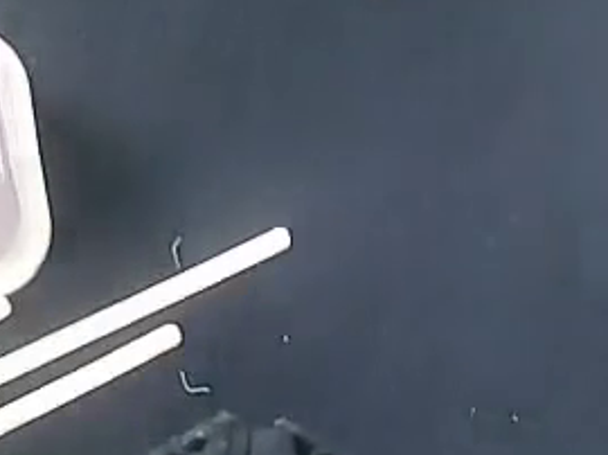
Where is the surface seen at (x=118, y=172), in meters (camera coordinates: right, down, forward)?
(-0.049, -0.014, 0.269)

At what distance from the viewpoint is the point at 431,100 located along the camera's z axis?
281 mm

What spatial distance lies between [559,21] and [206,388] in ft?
0.46

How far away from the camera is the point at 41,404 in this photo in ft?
0.84

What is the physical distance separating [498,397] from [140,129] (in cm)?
11.8

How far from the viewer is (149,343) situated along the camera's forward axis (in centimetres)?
26.0

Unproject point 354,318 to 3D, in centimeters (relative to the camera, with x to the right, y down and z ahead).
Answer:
(1.3, 2.4, 26.6)

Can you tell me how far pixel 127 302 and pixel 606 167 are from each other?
0.441 feet

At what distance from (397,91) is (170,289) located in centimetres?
8.2

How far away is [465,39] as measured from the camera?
0.935 feet

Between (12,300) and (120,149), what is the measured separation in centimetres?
4.8

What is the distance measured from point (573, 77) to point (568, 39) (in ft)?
0.04

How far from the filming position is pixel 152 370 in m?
0.26

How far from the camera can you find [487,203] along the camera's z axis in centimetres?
27.6

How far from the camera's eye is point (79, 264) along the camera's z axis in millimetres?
263

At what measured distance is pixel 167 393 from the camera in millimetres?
258

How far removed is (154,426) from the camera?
0.26m

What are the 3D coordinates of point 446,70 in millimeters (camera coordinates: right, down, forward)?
(39, -43, 283)
